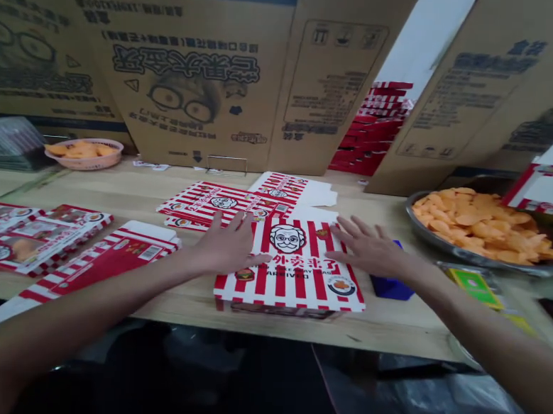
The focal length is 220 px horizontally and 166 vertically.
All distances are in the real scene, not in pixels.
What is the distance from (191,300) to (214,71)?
0.686 m

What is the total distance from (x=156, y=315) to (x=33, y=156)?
2.581ft

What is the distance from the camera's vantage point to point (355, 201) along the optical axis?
29.24 inches

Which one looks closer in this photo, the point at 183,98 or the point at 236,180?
the point at 183,98

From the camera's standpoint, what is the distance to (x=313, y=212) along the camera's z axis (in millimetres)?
665

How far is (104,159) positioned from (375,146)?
96.9 centimetres

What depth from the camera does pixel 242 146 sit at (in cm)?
74.3

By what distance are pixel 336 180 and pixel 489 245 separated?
0.478 m

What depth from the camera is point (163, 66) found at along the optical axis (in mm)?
513

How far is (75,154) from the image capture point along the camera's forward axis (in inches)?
26.67

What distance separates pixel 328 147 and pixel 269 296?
0.649 meters

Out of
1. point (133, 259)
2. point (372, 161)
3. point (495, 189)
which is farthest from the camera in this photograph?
point (372, 161)

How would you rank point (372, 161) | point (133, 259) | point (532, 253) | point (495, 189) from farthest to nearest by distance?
point (372, 161)
point (495, 189)
point (532, 253)
point (133, 259)

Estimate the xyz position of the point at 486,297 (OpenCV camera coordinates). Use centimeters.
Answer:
(40.5, 23.4, 47.4)

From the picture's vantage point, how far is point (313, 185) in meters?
0.787

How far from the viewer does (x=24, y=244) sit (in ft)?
1.289

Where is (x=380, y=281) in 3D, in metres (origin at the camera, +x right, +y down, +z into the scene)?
(0.205, 0.195, 0.467)

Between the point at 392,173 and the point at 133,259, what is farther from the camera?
the point at 392,173

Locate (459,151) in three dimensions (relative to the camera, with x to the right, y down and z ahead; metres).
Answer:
(0.537, -0.218, 0.705)

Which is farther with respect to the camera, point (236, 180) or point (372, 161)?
point (372, 161)

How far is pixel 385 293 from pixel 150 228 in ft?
1.722

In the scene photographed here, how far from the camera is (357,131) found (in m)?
0.831

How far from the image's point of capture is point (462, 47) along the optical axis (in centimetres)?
52.3
